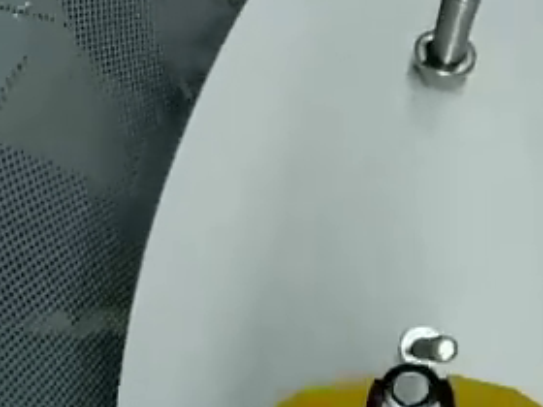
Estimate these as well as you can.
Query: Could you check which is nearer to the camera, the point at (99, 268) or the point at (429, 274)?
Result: the point at (429, 274)
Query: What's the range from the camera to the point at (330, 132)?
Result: about 22.6 centimetres
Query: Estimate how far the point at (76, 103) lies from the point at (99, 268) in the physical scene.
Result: about 9.9 centimetres
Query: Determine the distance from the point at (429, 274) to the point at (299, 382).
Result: about 8.3 centimetres
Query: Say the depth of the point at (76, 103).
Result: about 22.9 centimetres
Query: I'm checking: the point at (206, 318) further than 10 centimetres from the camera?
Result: yes
